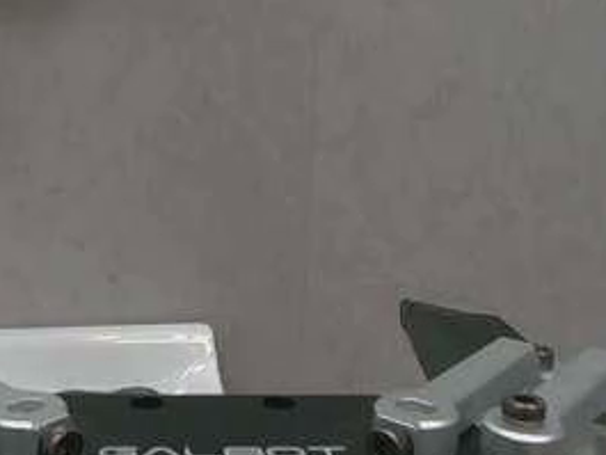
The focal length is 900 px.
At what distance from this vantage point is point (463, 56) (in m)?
0.714

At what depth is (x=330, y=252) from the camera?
73.1 centimetres

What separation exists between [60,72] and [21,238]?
0.429 feet

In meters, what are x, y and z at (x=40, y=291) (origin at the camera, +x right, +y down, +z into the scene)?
(-0.202, 0.050, 0.672)

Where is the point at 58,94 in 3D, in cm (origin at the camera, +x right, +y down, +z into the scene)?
(-18.0, -9.7, 63.2)

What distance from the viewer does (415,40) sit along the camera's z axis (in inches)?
27.50

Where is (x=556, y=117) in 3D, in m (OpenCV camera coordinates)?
(0.199, -0.090, 0.751)

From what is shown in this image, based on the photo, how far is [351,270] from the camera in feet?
2.430

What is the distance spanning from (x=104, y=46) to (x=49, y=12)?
4.7 centimetres

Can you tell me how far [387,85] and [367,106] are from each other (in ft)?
0.074

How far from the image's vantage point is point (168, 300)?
2.311 feet

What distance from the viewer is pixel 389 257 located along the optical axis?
2.450 feet

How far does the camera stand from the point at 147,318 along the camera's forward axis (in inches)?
27.72

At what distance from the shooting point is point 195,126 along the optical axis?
0.670 metres

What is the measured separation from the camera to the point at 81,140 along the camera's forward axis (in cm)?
64.7

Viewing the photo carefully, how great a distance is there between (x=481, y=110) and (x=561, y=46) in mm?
81

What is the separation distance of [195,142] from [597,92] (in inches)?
12.93
